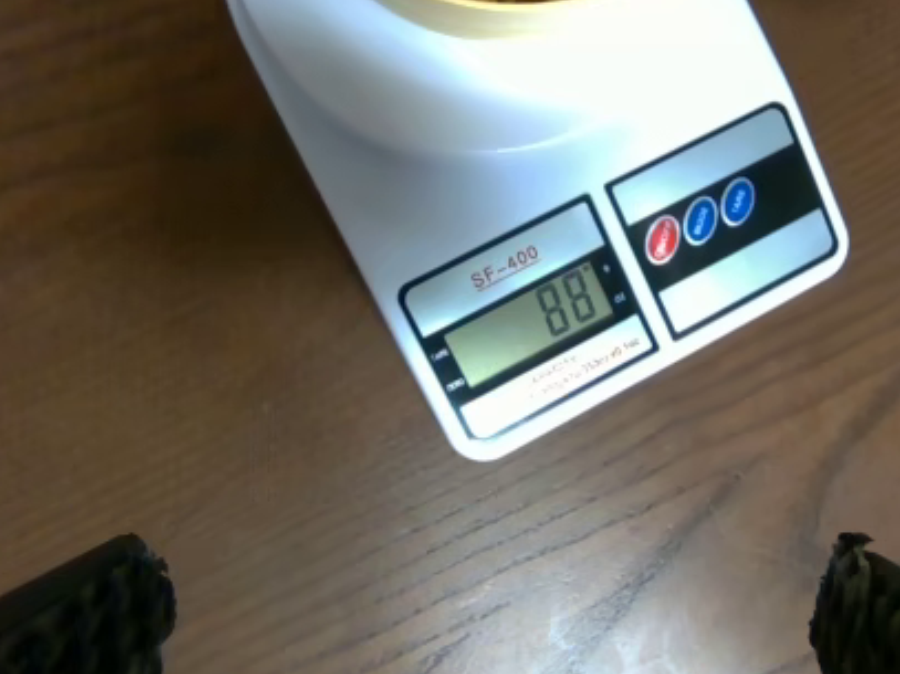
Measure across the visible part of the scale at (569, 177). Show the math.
Real size ≈ 14.9 cm
Opposite edges: (333, 211), (746, 4)
Size in the image = sqrt((746 - 333)^2 + (211 - 4)^2) = 462 px
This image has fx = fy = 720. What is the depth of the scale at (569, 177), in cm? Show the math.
Distance = focal length * real size / size in the image = 720 * 14.9 / 462 = 23.2 cm
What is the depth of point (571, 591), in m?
0.243
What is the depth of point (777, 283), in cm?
24.0
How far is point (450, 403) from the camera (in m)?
0.221
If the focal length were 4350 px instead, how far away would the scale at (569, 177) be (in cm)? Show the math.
Distance = focal length * real size / size in the image = 4350 * 14.9 / 462 = 140.3 cm
